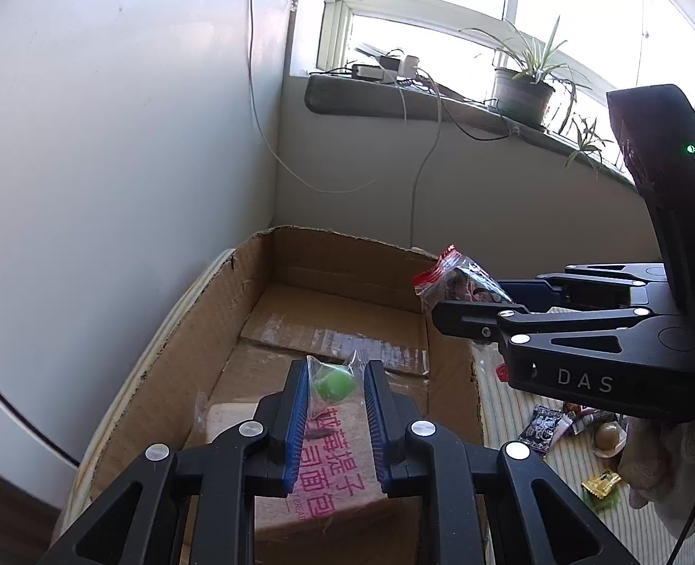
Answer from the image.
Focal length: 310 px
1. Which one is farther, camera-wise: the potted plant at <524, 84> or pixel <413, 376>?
The potted plant at <524, 84>.
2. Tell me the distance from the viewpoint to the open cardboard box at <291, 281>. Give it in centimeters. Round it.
29cm.
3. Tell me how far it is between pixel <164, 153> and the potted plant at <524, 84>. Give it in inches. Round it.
26in.
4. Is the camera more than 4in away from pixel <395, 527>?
Yes.
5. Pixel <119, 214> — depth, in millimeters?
184mm.
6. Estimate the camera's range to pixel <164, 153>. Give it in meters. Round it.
0.23m.
